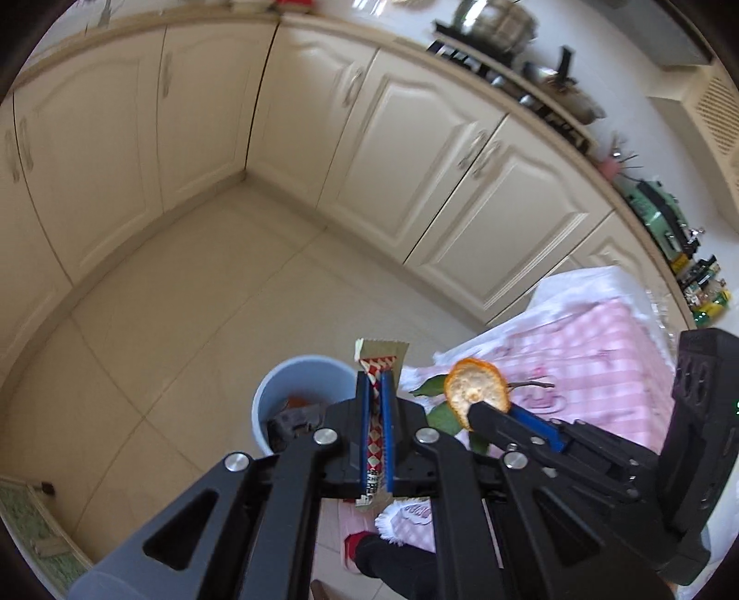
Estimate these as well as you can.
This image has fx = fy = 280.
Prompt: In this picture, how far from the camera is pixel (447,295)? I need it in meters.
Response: 1.044 meters.

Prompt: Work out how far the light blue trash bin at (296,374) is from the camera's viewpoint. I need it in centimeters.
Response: 56.2 centimeters.

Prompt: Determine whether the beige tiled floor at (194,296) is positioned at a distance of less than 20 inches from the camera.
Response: No.

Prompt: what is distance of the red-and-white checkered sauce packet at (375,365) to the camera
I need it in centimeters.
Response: 11.8 centimeters.

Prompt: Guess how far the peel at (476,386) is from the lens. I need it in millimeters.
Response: 151 millimeters.

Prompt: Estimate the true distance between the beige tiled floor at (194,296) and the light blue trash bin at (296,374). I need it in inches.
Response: 18.5 inches.

